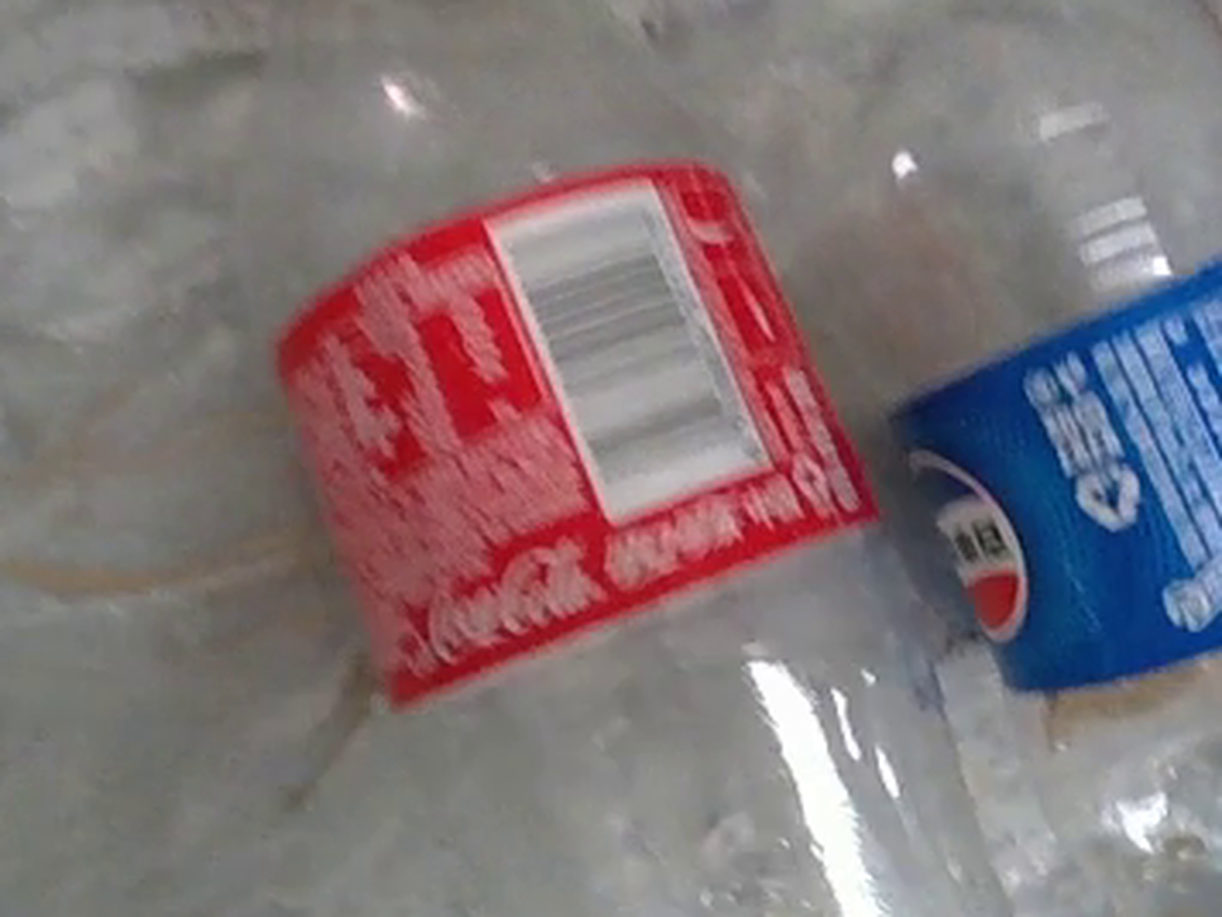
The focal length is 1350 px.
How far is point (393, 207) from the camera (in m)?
0.154
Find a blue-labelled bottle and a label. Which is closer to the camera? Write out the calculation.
Blue-labelled bottle: pixel (1052, 273), depth ~ 16.9 cm
Label: pixel (564, 413), depth ~ 13.7 cm
Depths: 13.7 < 16.9
Closer to the camera: label
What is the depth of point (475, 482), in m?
0.138
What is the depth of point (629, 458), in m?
0.137
